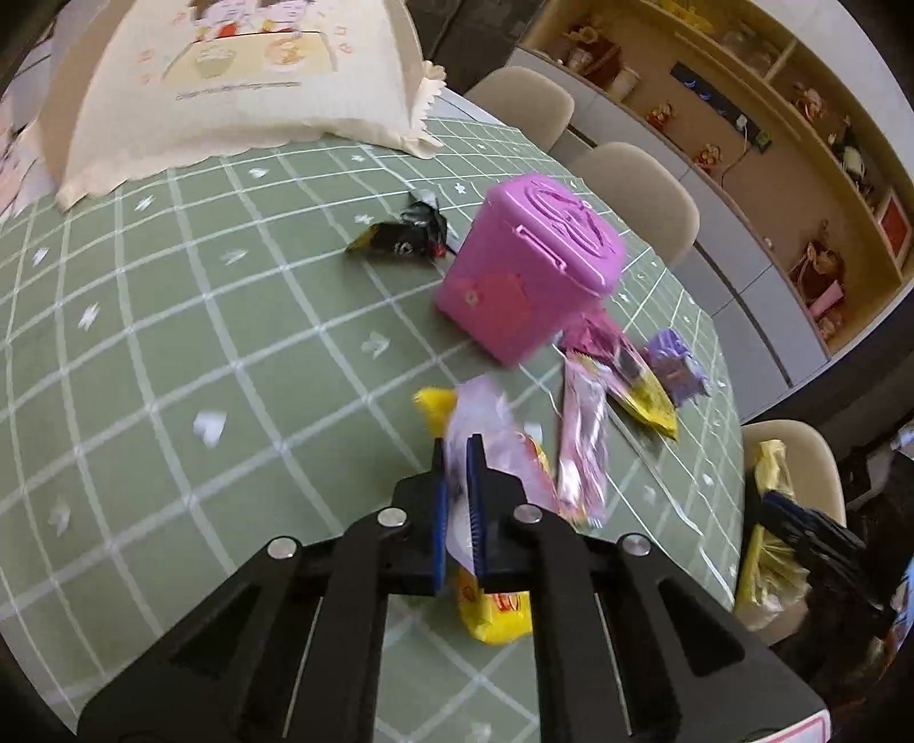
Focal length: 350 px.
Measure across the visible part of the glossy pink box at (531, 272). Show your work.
True size ~ 7.2 cm
Opposite edges: (473, 221), (579, 314)
Size in pixels = sqrt((579 - 473)**2 + (314 - 221)**2) = 141 px
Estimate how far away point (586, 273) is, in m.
0.153
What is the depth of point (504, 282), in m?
0.177
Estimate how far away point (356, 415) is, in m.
0.164
